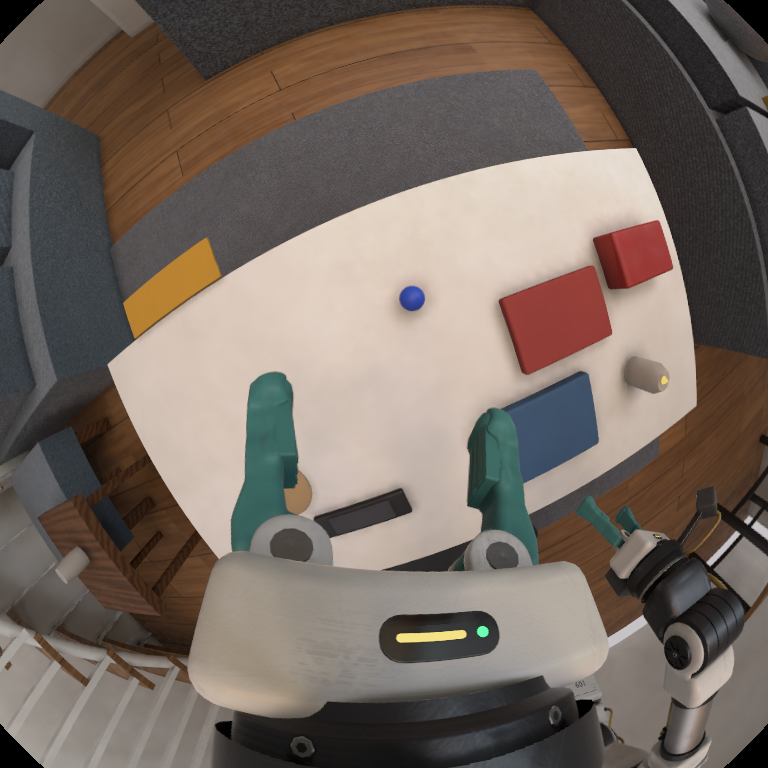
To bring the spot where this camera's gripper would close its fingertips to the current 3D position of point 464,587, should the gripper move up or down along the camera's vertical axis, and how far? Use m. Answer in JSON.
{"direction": "down", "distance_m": 0.023}

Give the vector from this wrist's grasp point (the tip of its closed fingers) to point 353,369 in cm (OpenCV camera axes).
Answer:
(-4.8, -3.4, 35.5)

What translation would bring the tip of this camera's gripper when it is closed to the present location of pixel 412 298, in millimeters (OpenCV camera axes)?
(39, -131, 297)

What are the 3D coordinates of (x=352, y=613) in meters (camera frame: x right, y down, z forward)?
(-0.005, 0.033, 0.036)

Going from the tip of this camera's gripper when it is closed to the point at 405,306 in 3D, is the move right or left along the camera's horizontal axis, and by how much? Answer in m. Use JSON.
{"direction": "right", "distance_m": 0.030}

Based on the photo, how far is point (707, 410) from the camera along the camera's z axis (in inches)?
38.52

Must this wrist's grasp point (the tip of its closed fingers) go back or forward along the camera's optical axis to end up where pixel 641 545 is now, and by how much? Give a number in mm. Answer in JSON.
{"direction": "forward", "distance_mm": 65}

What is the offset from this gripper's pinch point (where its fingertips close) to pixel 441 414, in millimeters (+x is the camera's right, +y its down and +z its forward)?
(93, 38, 372)

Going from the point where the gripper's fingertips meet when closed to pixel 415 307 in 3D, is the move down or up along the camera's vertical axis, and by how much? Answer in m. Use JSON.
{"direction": "up", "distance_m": 0.120}

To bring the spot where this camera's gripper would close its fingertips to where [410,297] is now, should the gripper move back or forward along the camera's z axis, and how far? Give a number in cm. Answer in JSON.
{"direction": "forward", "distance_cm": 29.7}

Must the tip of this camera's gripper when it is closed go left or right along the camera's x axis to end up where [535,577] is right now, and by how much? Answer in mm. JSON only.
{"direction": "right", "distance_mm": 28}

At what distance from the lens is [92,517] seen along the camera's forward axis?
0.539 metres

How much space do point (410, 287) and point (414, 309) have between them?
0.032 meters

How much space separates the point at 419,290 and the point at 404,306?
32mm

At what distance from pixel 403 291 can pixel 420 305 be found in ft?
0.103

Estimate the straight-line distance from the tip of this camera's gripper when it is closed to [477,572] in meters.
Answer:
0.080

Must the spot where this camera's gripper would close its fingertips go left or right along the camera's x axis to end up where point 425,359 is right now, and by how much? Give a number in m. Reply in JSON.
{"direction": "right", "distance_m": 0.063}

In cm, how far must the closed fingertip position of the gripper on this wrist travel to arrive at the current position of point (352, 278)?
36.9

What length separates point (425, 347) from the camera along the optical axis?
0.471m

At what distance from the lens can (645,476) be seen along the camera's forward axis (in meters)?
1.042
